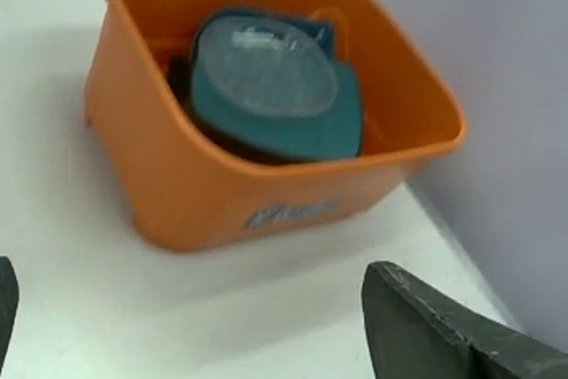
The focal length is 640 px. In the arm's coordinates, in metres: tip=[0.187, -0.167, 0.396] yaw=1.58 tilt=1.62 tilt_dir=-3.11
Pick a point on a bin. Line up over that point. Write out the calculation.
Bin: at (190, 196)
Going straight down, the gripper lands: below the picture
Gap right in the picture ≈ 0.110 m
Gap up in the picture ≈ 0.283 m
Picture right, in the arm's axes = (cos(yaw), sin(yaw)) = (cos(1.58), sin(1.58)) = (-0.009, 1.000)
Picture up, in the arm's axes = (-sin(yaw), cos(yaw)) = (-1.000, -0.009)
Move = gap right * picture right + gap up * picture up = 0.110 * (-0.009, 1.000) + 0.283 * (-1.000, -0.009) = (-0.284, 0.107) m
Target = tip + move = (0.187, -0.167) + (-0.284, 0.107) = (-0.097, -0.060) m
Length of the move = sqrt((-0.284)^2 + 0.107^2) = 0.303 m
Lined up before the move (within 0.02 m)? 0.303 >= 0.02, so no
